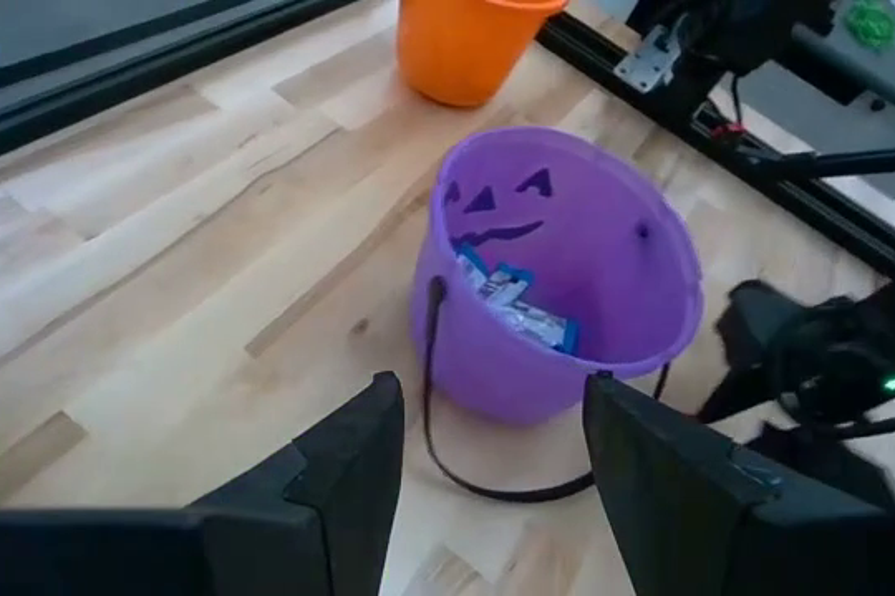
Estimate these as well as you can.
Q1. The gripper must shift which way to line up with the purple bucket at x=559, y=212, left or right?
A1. right

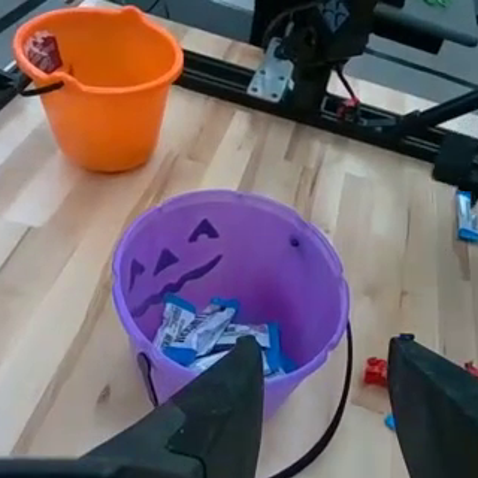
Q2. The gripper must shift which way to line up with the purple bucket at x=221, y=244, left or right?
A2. left

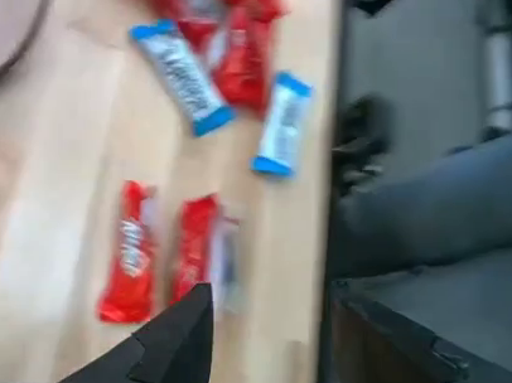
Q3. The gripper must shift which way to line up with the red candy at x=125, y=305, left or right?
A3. left

